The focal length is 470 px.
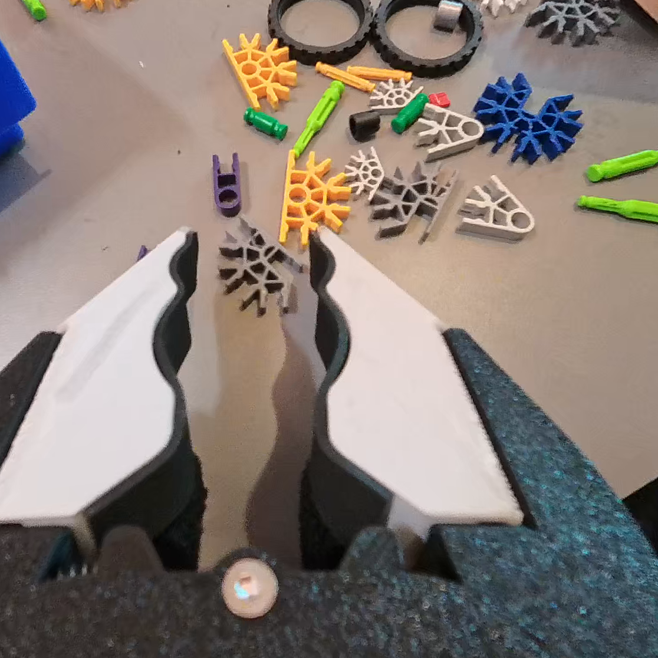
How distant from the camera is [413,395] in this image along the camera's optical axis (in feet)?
0.276

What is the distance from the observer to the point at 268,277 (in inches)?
6.28

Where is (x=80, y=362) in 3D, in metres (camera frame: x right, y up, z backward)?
(-0.046, -0.006, -0.081)

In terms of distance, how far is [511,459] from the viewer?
0.250 feet

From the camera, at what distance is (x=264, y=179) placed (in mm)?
172

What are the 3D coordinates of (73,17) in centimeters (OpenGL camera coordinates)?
(-11.3, 13.8, -18.2)

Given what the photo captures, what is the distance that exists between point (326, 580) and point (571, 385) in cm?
13.2

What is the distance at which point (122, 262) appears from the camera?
0.158 metres

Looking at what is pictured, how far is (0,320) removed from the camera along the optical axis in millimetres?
148

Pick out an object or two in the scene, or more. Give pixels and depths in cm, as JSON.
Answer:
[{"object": "yellow connector", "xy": [311, 197], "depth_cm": 16.7}, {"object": "dark grey snowflake connector", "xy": [256, 272], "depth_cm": 16.2}, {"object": "blue connector", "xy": [527, 119], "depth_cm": 18.2}, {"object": "purple clip", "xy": [227, 185], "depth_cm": 16.9}]

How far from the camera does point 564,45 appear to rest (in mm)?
200

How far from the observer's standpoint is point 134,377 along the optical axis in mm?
80
